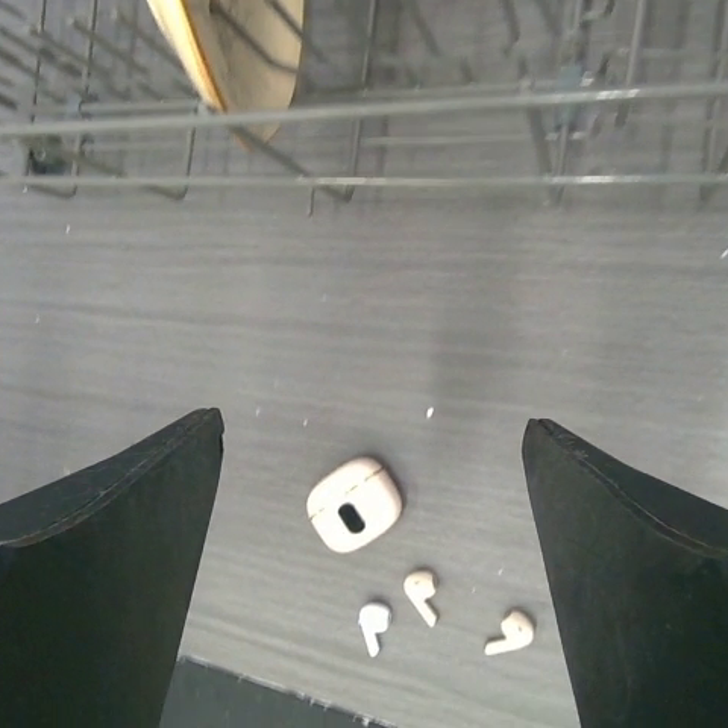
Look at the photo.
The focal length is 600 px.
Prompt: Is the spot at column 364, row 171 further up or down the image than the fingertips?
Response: up

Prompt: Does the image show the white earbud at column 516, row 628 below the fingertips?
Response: yes

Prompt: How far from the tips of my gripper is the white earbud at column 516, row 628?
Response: ~0.217m

